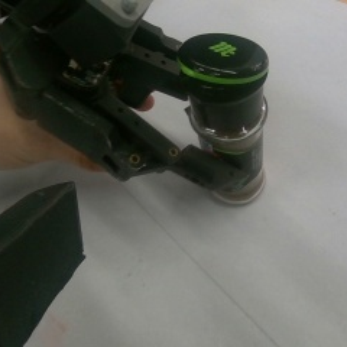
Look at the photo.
[request] How far does the camera sit from point column 256, row 87?
[reply] 13.4 centimeters
[request] I'd like the distance from the camera to point column 311, row 287.
[reply] 17.8 centimeters
[request] Figure out whether point column 97, row 125 or point column 26, row 184 is nearer the camera.
[reply] point column 97, row 125
[request] What distance is point column 122, row 307 from the camera at?
[reply] 19.8 centimeters
